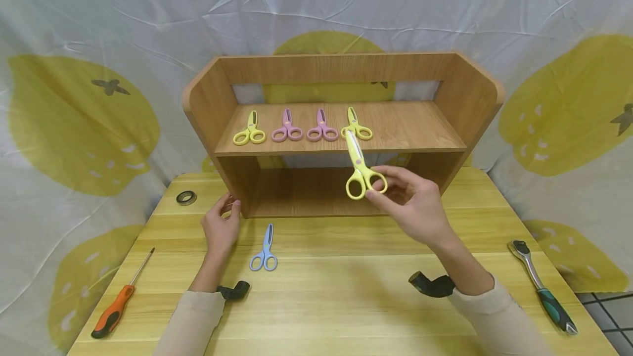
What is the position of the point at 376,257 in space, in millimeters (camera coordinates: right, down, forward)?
(129, 212, 562)

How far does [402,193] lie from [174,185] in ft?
2.247

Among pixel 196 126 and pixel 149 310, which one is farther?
pixel 149 310

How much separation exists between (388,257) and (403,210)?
29.4 cm

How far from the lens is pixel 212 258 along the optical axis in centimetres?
46.1

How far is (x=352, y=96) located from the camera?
569mm

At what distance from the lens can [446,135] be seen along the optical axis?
0.465 meters

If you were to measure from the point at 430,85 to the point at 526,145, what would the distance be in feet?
1.124

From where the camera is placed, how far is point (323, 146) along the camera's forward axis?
1.472 ft

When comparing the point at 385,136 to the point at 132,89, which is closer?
the point at 385,136

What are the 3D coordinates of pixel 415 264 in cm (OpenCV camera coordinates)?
(21.8, 22.6, 55.3)

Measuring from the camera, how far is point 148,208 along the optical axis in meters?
0.654

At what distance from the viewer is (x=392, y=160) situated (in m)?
0.729

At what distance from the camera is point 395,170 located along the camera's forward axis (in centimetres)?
34.7

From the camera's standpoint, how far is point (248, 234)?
60.4cm

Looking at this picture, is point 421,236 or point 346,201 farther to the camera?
point 346,201

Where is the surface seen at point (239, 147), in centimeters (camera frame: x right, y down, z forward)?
(-16.0, -6.6, 44.6)

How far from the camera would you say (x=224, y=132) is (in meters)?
0.479

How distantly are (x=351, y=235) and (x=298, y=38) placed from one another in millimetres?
505

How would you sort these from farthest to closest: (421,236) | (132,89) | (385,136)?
(132,89)
(385,136)
(421,236)

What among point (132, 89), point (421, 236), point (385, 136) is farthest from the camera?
point (132, 89)

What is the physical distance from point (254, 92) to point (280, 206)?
335mm

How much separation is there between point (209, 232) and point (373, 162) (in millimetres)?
507
